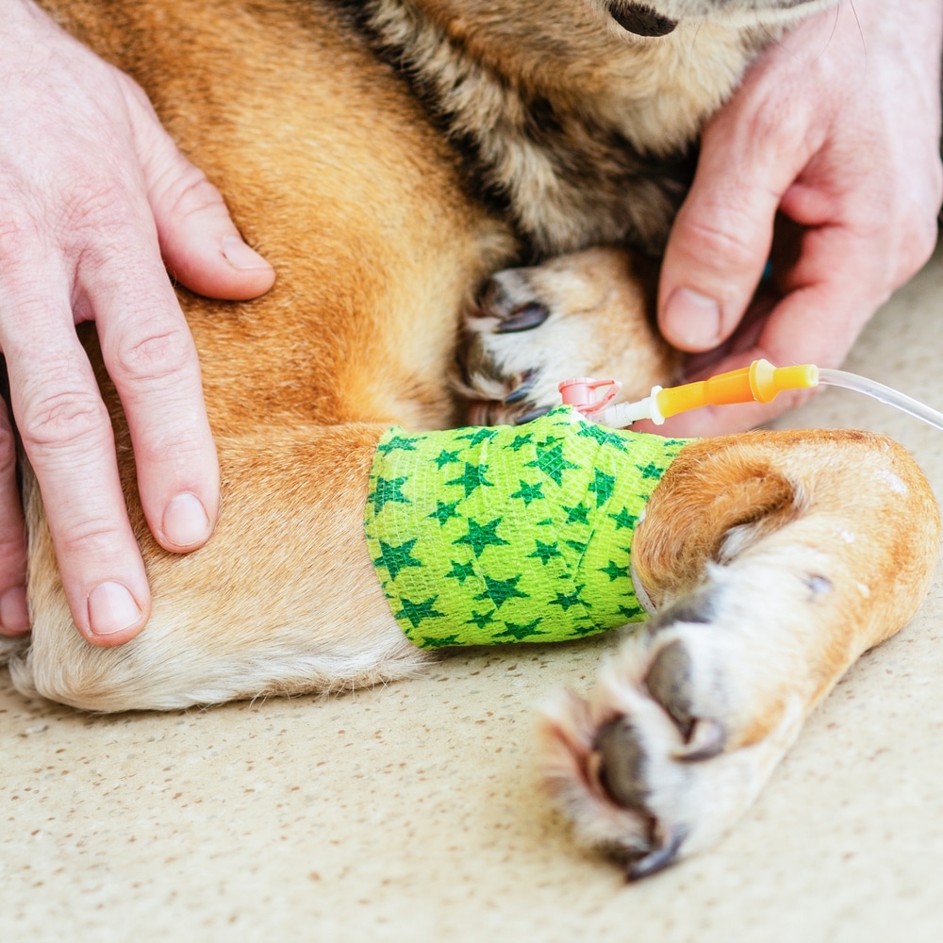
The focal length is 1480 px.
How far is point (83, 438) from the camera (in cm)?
33.8
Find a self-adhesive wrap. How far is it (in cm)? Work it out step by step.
Location: (512, 528)
Opposite edges: (371, 554), (685, 443)
Size in pixels = sqrt((685 - 371)^2 + (554 - 443)^2) = 333 px
Physical size: about 7.3 cm
Distance = focal length * physical size / size in pixels = 1480 * 7.3 / 333 = 32.4 cm
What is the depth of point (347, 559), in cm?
34.2
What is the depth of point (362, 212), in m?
0.399
